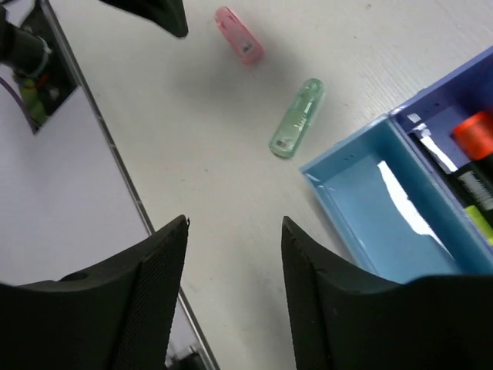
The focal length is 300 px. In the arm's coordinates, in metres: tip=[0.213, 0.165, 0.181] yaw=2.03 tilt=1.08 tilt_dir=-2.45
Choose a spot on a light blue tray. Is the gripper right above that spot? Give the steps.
Light blue tray: pixel (362, 193)
Spot straight below the gripper: (307, 229)
Offset right in the picture ≈ 0.054 m
Offset up in the picture ≈ 0.034 m
Picture right, in the arm's axes = (cos(yaw), sin(yaw)) = (cos(2.03), sin(2.03)) = (-0.443, 0.896)
Picture up, in the arm's axes = (-sin(yaw), cos(yaw)) = (-0.896, -0.443)
Move = offset right × picture right + offset up × picture up = 0.054 × (-0.443, 0.896) + 0.034 × (-0.896, -0.443) = (-0.054, 0.033) m
Goal = tip + move = (0.213, 0.165) + (-0.054, 0.033) = (0.159, 0.198) m
Distance to move = √((-0.054)² + 0.033²) = 0.063 m
Lined up (within 0.02 m)? 0.063 ≥ 0.02, so no
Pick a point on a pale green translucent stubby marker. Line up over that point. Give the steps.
Pale green translucent stubby marker: pixel (297, 118)
Spot straight below the gripper: (307, 229)
Offset right in the picture ≈ -0.004 m
Offset up in the picture ≈ 0.111 m
Picture right, in the arm's axes = (cos(yaw), sin(yaw)) = (cos(2.03), sin(2.03)) = (-0.443, 0.896)
Picture up, in the arm's axes = (-sin(yaw), cos(yaw)) = (-0.896, -0.443)
Move = offset right × picture right + offset up × picture up = -0.004 × (-0.443, 0.896) + 0.111 × (-0.896, -0.443) = (-0.098, -0.053) m
Goal = tip + move = (0.213, 0.165) + (-0.098, -0.053) = (0.115, 0.112) m
Distance to move = √((-0.098)² + (-0.053)²) = 0.111 m
Lined up to begin with (within 0.02 m)? 0.111 ≥ 0.02, so no
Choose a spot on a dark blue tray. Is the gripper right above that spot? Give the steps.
Dark blue tray: pixel (439, 96)
Spot straight below the gripper: (307, 229)
Offset right in the picture ≈ 0.112 m
Offset up in the picture ≈ 0.096 m
Picture right, in the arm's axes = (cos(yaw), sin(yaw)) = (cos(2.03), sin(2.03)) = (-0.443, 0.896)
Picture up, in the arm's axes = (-sin(yaw), cos(yaw)) = (-0.896, -0.443)
Move = offset right × picture right + offset up × picture up = 0.112 × (-0.443, 0.896) + 0.096 × (-0.896, -0.443) = (-0.136, 0.058) m
Goal = tip + move = (0.213, 0.165) + (-0.136, 0.058) = (0.077, 0.223) m
Distance to move = √((-0.136)² + 0.058²) = 0.148 m
Lined up (within 0.02 m)? 0.148 ≥ 0.02, so no
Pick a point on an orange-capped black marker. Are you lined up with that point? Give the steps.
Orange-capped black marker: pixel (472, 132)
Spot straight below the gripper: (307, 229)
Offset right in the picture ≈ 0.139 m
Offset up in the picture ≈ 0.076 m
Picture right, in the arm's axes = (cos(yaw), sin(yaw)) = (cos(2.03), sin(2.03)) = (-0.443, 0.896)
Picture up, in the arm's axes = (-sin(yaw), cos(yaw)) = (-0.896, -0.443)
Move = offset right × picture right + offset up × picture up = 0.139 × (-0.443, 0.896) + 0.076 × (-0.896, -0.443) = (-0.130, 0.091) m
Goal = tip + move = (0.213, 0.165) + (-0.130, 0.091) = (0.083, 0.256) m
Distance to move = √((-0.130)² + 0.091²) = 0.159 m
Lined up (within 0.02 m)? 0.159 ≥ 0.02, so no
